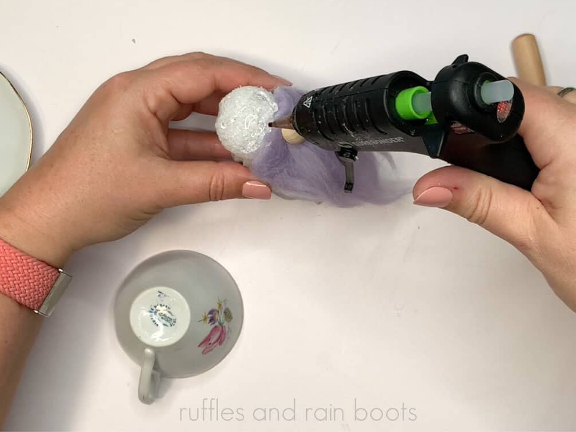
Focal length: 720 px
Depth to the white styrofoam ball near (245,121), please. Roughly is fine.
About 37 centimeters.
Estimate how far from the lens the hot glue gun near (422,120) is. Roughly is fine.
About 29 centimeters.
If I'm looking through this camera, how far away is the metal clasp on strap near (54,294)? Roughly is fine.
About 39 centimeters.
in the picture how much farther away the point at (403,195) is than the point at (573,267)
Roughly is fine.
About 10 centimeters.
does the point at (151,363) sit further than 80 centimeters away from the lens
No.
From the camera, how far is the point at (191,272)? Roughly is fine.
About 40 centimeters.
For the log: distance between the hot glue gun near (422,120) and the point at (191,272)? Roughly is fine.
About 17 centimeters.
